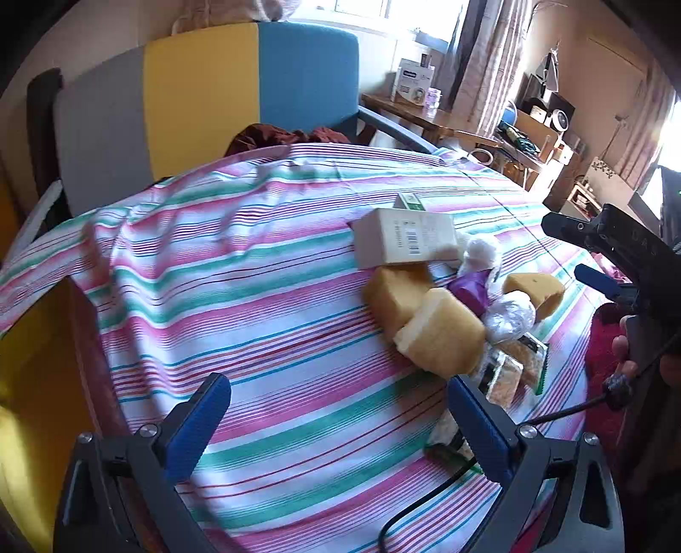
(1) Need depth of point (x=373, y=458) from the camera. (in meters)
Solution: 0.156 m
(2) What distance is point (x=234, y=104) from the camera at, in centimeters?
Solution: 59.8 cm
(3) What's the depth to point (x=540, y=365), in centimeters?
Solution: 19.4 cm
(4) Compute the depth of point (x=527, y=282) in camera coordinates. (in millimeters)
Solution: 235 mm
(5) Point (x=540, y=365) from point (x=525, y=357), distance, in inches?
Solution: 0.8 in
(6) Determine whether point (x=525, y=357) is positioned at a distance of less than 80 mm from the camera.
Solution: no
